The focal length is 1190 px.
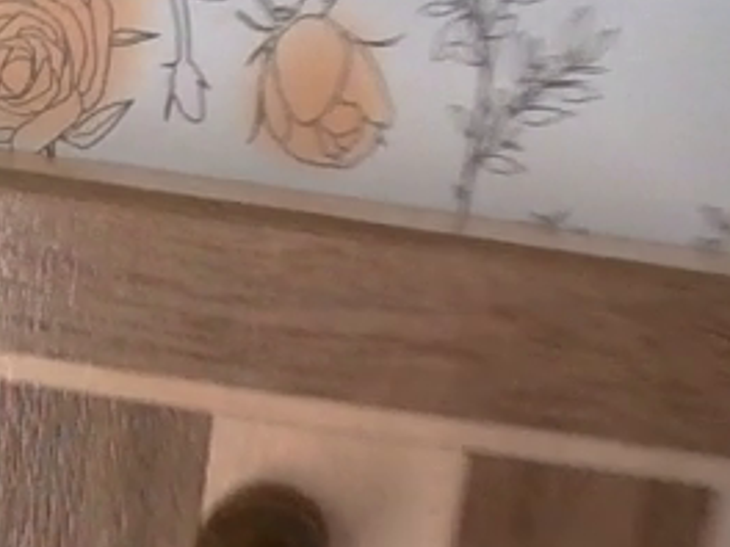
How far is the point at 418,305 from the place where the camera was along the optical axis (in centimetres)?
13.2

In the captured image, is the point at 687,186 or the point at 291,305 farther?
the point at 687,186

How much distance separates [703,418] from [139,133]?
0.078 m

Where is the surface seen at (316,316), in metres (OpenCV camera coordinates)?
(-0.005, 0.005, 0.133)

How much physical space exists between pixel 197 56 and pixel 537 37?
4.3 centimetres

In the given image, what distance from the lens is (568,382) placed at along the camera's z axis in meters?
0.133

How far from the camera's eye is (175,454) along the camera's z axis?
0.136m

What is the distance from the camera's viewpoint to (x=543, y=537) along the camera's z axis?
5.35 inches

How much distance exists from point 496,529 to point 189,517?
0.036 metres

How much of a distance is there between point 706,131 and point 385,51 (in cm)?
4.2

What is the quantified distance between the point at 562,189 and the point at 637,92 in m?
0.015

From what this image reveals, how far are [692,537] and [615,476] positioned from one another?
0.012m

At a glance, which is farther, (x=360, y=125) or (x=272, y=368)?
(x=360, y=125)

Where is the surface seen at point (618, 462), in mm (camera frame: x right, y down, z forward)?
(29, 22, 134)

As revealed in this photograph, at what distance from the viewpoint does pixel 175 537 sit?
0.137 m

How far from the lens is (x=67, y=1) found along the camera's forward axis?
0.501 ft

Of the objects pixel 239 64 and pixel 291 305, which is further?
pixel 239 64

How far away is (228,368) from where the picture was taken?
0.134 meters

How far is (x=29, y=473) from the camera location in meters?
0.137

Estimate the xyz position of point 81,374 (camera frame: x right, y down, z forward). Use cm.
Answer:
(-3.2, 1.2, 13.5)

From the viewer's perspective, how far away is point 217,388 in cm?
13.4
